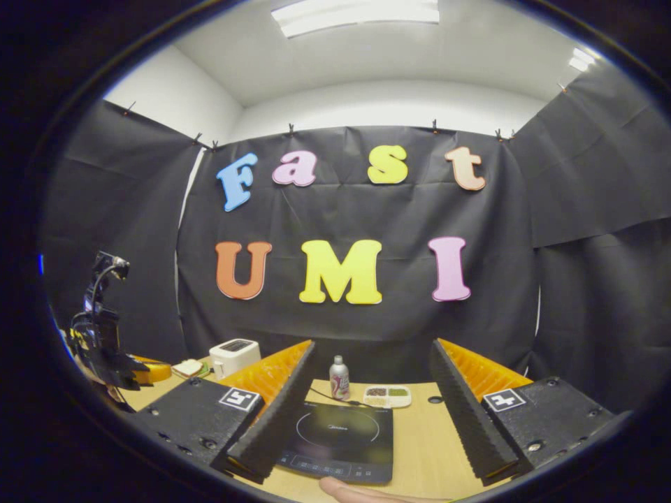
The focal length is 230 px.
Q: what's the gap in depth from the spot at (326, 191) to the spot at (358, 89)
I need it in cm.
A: About 58.3 cm.
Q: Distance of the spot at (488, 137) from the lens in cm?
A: About 94.2 cm from the camera.
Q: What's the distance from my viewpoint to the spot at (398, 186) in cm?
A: I'd say 99.4 cm.
